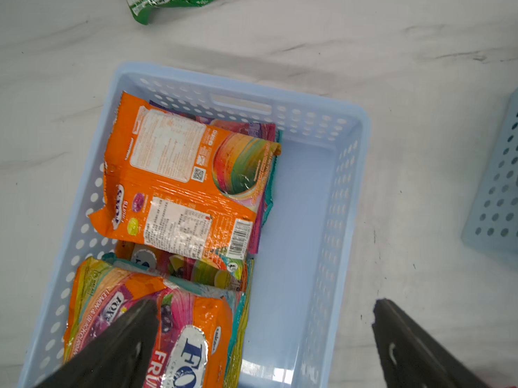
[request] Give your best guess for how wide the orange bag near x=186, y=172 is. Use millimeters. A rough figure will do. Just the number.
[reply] 160
